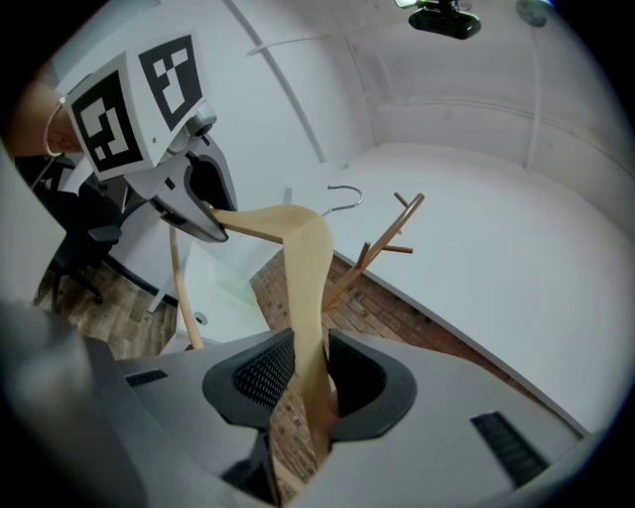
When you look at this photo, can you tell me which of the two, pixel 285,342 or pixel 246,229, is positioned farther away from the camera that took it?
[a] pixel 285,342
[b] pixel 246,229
b
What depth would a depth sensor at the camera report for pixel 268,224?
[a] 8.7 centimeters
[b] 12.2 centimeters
b
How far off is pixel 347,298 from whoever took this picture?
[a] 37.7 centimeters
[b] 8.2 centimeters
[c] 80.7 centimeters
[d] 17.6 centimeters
c
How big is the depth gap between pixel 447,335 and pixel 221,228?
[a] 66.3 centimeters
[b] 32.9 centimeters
b
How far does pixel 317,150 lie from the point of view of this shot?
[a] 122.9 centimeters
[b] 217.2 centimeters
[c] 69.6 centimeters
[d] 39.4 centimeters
a
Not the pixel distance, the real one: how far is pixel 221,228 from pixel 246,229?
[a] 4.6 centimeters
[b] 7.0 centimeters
a
